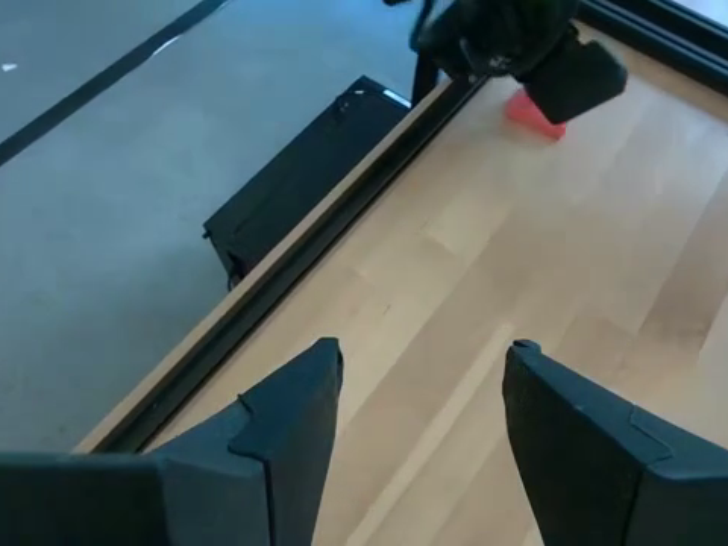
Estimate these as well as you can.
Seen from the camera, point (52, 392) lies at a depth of 1121 mm.
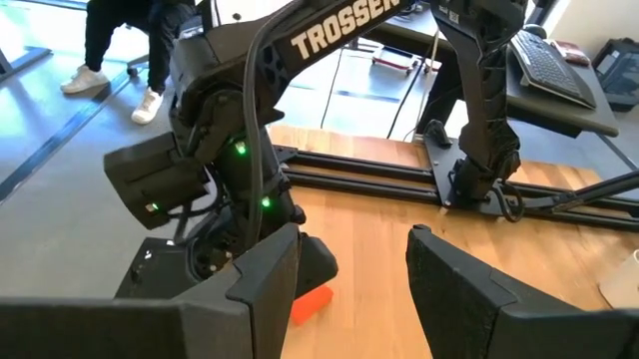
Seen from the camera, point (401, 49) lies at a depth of 815 mm.
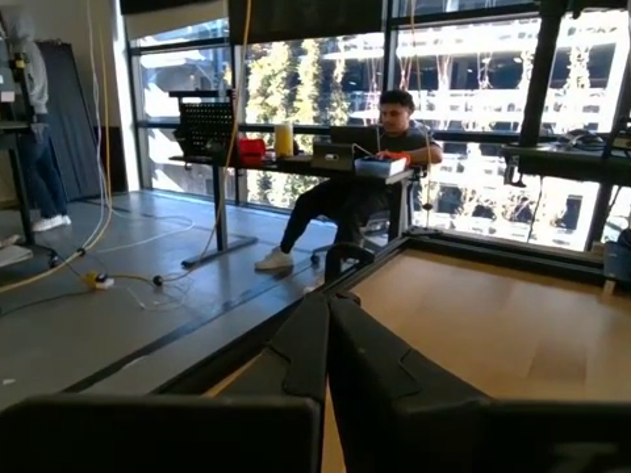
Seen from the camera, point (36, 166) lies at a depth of 3051 mm.
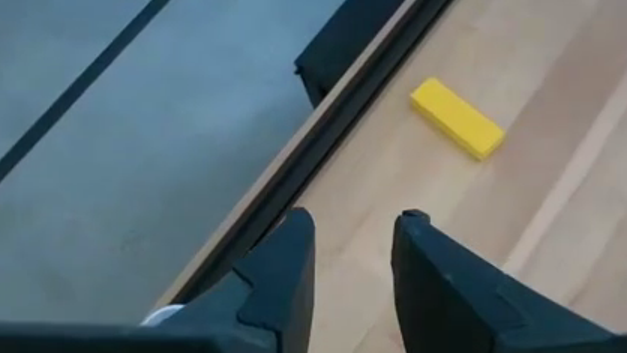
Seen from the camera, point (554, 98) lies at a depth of 364 mm.
